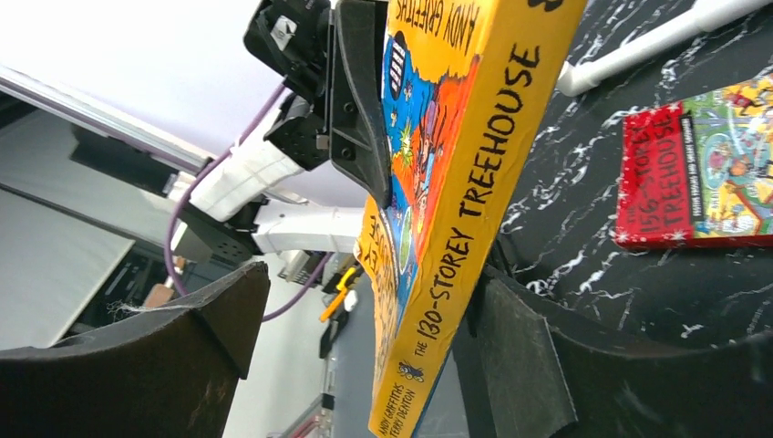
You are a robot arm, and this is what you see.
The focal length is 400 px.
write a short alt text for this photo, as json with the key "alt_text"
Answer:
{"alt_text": "wrist camera view of a robot gripper beside a book, with another robot arm and a second book on a dark marbled surface"}
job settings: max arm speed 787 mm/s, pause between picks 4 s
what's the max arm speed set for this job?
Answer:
787 mm/s
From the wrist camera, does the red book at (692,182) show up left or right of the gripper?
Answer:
Right.
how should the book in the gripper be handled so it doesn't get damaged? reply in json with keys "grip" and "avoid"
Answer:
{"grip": "hold it firmly but gently across the covers, near the spine", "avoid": "squeezing too hard, bending the pages or letting the covers flap open"}
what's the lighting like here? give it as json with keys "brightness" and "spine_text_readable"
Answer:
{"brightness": "bright overall, with the black gripper fingers looking dark", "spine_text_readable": true}
